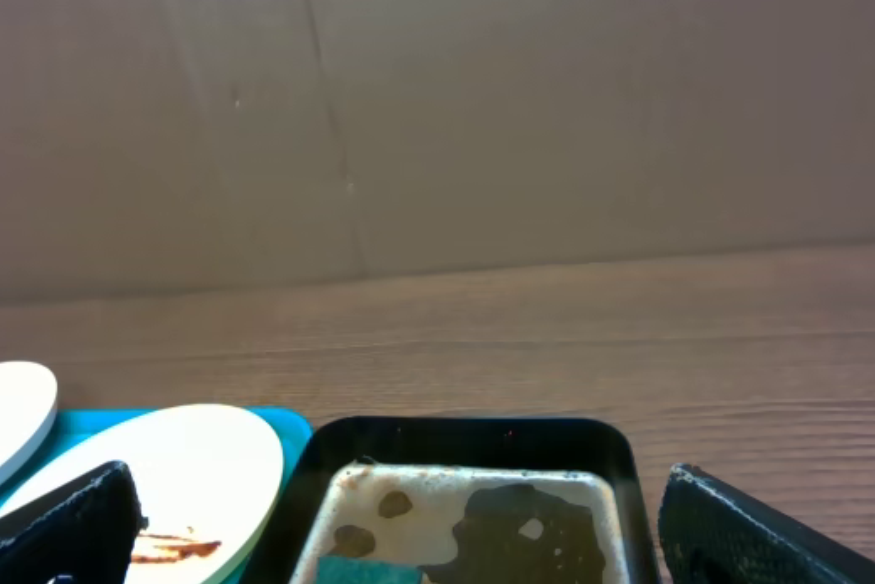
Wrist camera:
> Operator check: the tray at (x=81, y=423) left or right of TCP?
I'd say left.
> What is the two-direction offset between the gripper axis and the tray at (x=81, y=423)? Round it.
Shift 26 centimetres to the left and 21 centimetres down.
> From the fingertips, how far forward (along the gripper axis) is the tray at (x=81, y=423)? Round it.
29 centimetres more.
